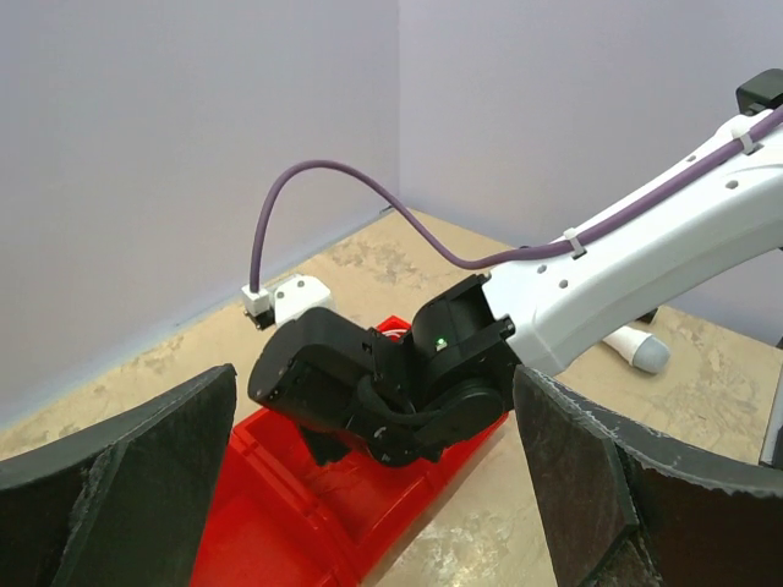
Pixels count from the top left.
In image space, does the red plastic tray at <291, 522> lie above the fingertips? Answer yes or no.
no

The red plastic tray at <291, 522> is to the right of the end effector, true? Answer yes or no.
no

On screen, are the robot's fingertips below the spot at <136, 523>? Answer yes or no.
no

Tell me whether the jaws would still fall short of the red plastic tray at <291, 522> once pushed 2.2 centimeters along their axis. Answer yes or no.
yes

